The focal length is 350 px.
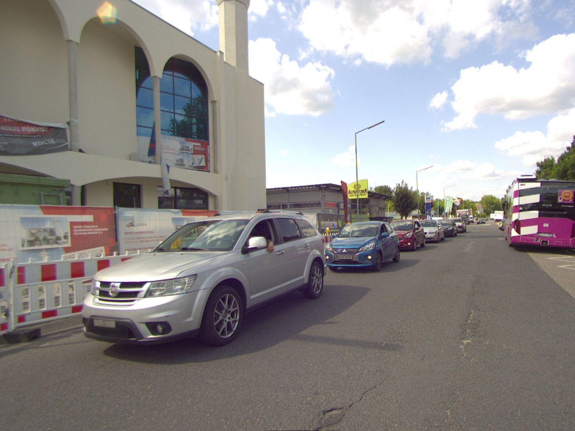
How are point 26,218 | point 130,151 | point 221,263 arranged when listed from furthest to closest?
point 130,151 → point 26,218 → point 221,263

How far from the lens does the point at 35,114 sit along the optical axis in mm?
15550

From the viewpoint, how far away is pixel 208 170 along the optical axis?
2222 cm

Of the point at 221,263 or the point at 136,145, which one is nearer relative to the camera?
the point at 221,263

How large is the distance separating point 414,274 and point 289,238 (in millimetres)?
4148

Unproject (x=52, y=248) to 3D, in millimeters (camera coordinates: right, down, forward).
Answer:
(-4586, 620, 7168)

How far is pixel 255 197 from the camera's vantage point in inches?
1036

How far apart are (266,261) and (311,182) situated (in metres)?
28.9

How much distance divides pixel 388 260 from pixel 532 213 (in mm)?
7975

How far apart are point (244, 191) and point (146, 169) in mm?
7538

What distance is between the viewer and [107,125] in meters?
18.0

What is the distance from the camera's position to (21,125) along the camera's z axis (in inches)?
531

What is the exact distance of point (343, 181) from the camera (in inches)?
1350

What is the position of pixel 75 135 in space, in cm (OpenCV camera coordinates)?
(-961, -349, 1661)

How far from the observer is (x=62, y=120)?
1619 centimetres

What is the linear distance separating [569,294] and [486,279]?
176 cm

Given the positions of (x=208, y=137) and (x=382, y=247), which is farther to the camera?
(x=208, y=137)

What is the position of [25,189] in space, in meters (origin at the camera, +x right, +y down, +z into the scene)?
(-6.10, -0.58, 8.58)

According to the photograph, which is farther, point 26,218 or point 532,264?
point 532,264

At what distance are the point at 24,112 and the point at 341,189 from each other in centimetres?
2506

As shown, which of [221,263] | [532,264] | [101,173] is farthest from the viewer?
[101,173]

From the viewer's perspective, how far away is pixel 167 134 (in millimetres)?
20760

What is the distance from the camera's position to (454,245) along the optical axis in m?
17.3
